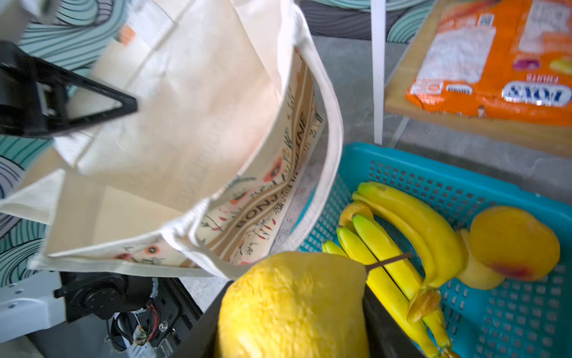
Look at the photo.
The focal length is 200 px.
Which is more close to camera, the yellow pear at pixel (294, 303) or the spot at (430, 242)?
The yellow pear at pixel (294, 303)
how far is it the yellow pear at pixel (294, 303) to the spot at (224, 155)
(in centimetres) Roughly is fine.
~32 centimetres
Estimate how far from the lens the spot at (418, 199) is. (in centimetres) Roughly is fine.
~27 centimetres
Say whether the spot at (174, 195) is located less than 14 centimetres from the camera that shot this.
No
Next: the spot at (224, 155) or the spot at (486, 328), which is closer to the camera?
The spot at (486, 328)
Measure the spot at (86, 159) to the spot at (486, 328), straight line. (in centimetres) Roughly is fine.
~49 centimetres
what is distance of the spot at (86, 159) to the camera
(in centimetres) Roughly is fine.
~22 centimetres
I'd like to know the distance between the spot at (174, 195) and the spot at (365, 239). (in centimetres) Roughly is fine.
~29 centimetres
